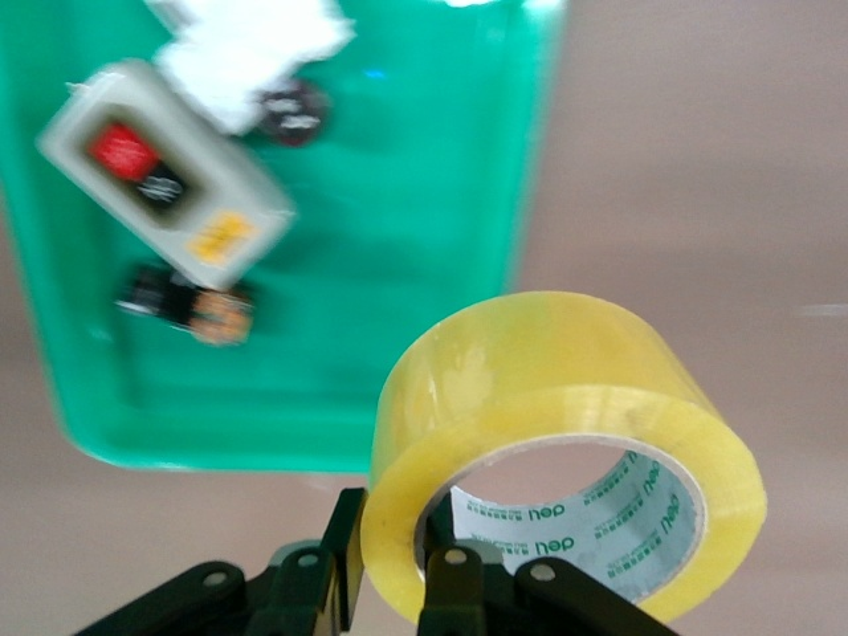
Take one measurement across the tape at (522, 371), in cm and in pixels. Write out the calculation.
Physical size ≈ 9.4 cm
Opposite edges: (372, 456), (751, 456)
Apparent size = 751 - 372 = 379 px
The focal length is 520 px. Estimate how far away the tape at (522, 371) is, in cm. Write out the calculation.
Distance = focal length · physical size / apparent size = 520 · 9.4 / 379 = 12.9 cm
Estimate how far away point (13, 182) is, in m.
0.25
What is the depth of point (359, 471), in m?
0.35
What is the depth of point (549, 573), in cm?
10.8
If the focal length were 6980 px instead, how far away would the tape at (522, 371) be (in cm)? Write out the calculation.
Distance = focal length · physical size / apparent size = 6980 · 9.4 / 379 = 173.1 cm
